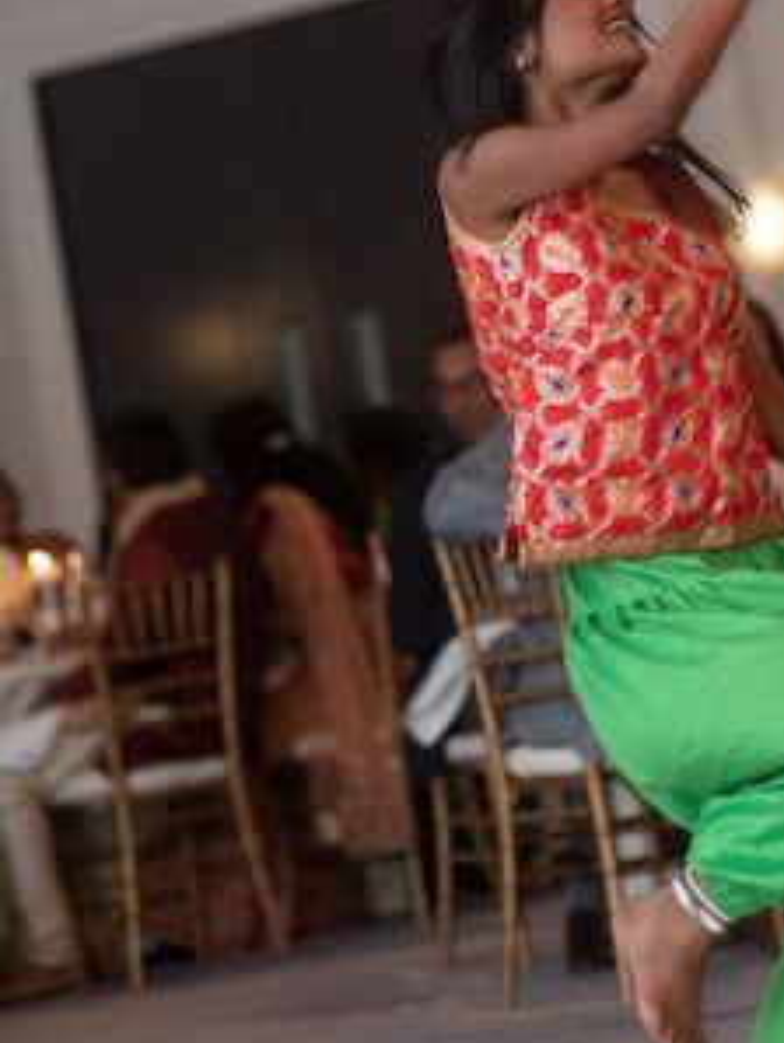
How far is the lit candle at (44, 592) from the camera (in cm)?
1251.9
